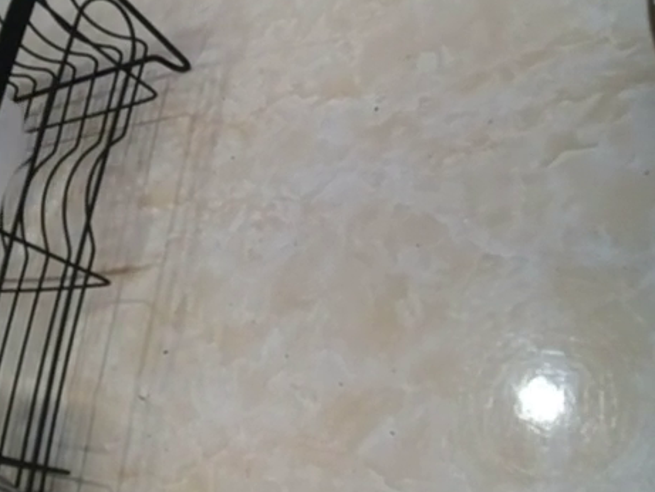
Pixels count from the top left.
[request] From this vantage point, how far off is the point at (219, 481)? No need to be exact.
[reply] 37 cm.
[request] Which is nearer to the camera, would you say: the point at (497, 363) or the point at (85, 130)?
[reply] The point at (497, 363).
[request] distance camera the point at (394, 83)
No need to be exact.
[reply] 40 cm.
